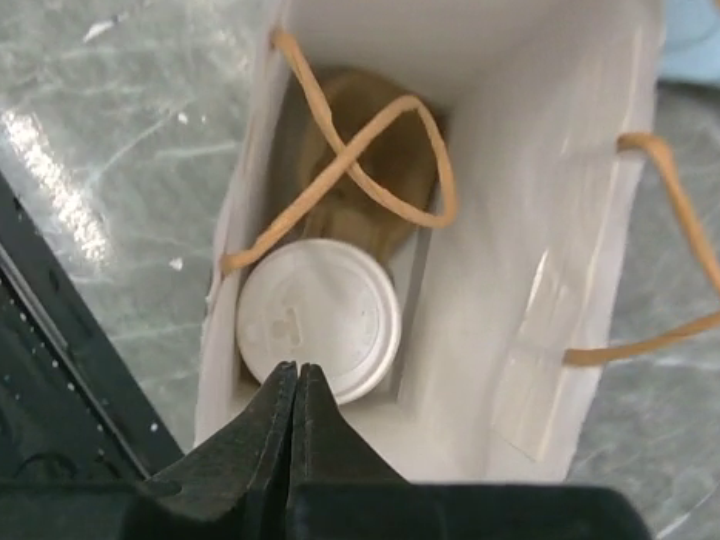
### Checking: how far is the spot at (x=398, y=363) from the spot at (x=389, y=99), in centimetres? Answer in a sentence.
From the spot at (x=398, y=363) to the spot at (x=389, y=99) it is 18.8 centimeters.

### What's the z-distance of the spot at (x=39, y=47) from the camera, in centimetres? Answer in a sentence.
The distance from the camera to the spot at (x=39, y=47) is 43.0 centimeters.

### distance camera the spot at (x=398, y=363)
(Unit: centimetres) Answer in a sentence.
From the viewpoint of this photo, the spot at (x=398, y=363) is 45.5 centimeters away.

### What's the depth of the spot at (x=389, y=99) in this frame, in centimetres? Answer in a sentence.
The camera is separated from the spot at (x=389, y=99) by 41.2 centimeters.

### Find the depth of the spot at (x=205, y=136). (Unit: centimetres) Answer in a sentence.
The image puts the spot at (x=205, y=136) at a depth of 44.5 centimeters.

